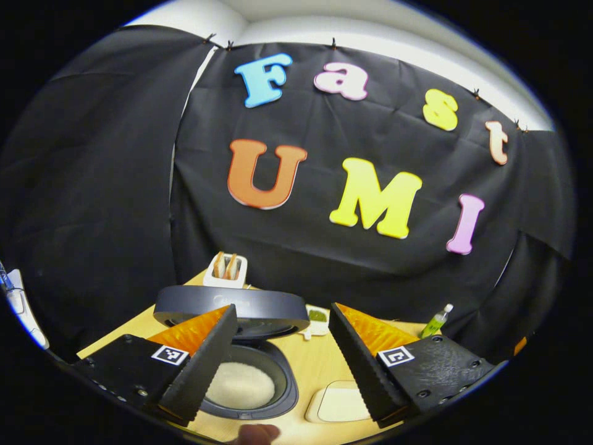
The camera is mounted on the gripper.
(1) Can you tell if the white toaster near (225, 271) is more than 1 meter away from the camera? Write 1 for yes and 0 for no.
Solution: 0
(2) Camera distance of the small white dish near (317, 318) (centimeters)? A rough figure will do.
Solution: That's 59 centimeters.
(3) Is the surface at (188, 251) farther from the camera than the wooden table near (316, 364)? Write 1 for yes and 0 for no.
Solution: 1
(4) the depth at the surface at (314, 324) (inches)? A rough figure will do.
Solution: I'd say 22 inches.
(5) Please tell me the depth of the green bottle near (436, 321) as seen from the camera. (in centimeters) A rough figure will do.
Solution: It's 45 centimeters away.
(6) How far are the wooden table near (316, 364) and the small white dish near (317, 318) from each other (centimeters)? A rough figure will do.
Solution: They're about 20 centimeters apart.
